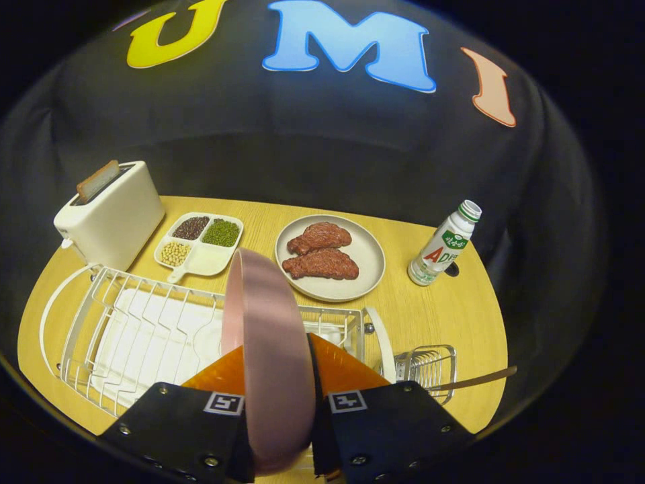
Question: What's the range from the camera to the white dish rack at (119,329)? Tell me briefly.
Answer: 0.199 m or so.

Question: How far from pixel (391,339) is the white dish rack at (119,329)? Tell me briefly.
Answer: 0.420 m

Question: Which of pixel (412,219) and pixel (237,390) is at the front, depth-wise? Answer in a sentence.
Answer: It's pixel (237,390).

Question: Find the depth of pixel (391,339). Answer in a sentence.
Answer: That's 0.290 m.

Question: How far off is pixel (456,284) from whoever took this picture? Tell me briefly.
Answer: Looks like 0.403 m.

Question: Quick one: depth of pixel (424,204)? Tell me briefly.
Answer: Roughly 0.535 m from the viewpoint.

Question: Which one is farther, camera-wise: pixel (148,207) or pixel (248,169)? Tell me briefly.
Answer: Pixel (248,169), by depth.

